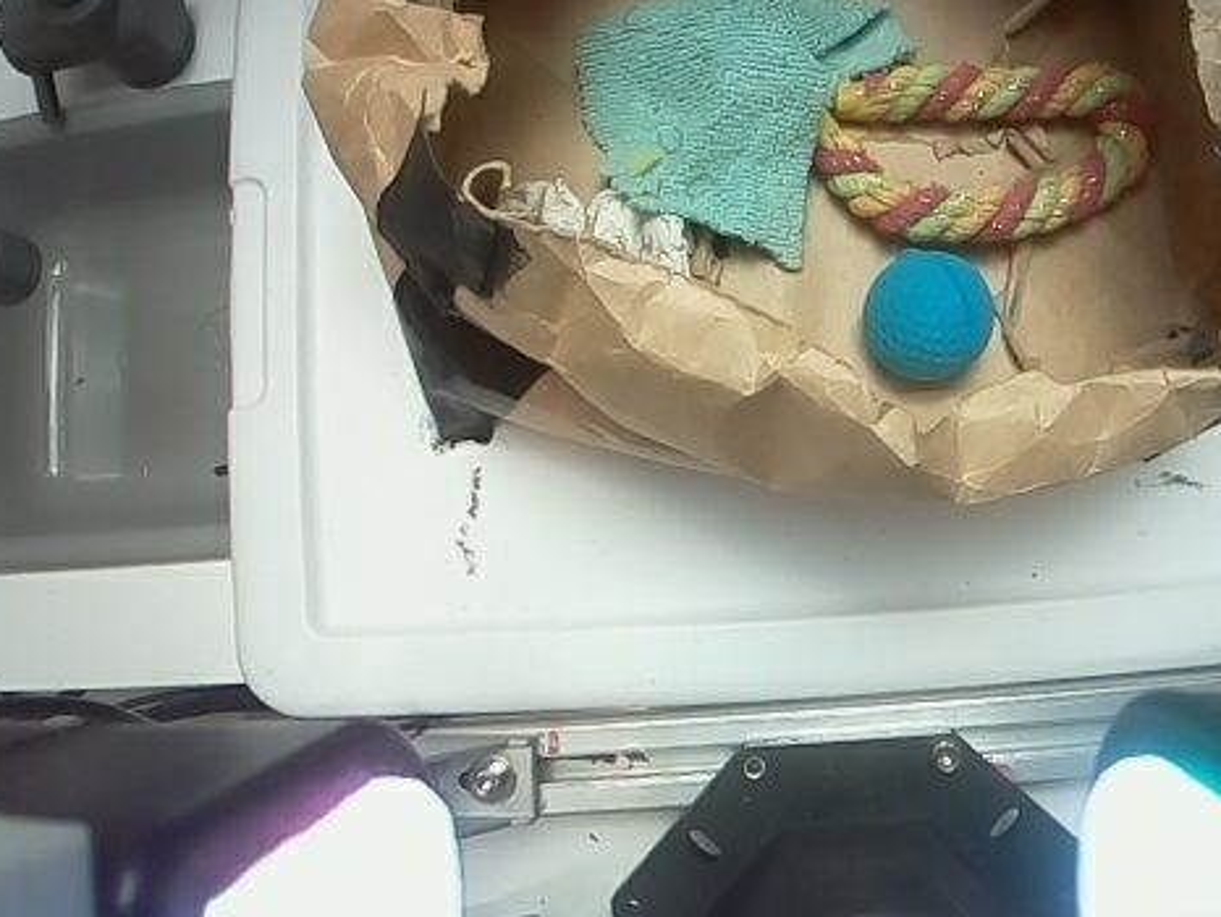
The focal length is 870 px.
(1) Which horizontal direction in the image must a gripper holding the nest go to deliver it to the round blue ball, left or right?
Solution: Right
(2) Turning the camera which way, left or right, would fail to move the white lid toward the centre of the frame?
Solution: Left
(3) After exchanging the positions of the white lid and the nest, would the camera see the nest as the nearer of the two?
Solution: No
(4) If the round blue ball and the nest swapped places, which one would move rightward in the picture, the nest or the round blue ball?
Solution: The nest
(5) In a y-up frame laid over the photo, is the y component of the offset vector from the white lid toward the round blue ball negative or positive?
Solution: Positive
